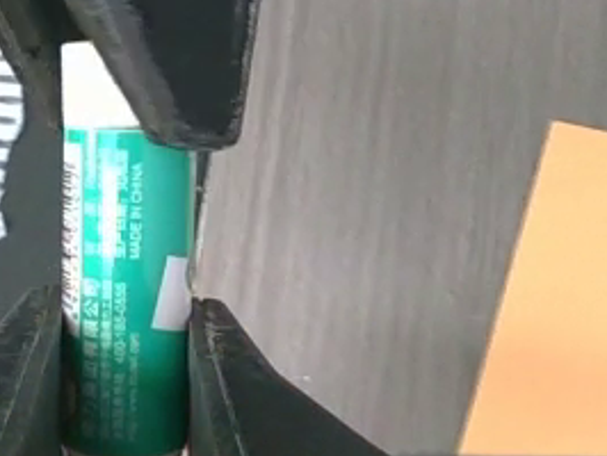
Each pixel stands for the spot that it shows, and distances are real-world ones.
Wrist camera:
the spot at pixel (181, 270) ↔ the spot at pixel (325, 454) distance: 1.9 in.
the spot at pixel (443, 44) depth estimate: 16.0 in.
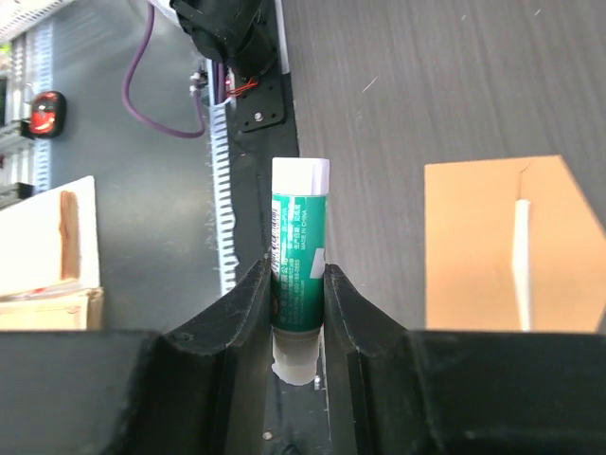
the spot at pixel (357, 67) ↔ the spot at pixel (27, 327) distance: 24.2 in.
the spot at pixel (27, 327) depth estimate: 22.3 in.
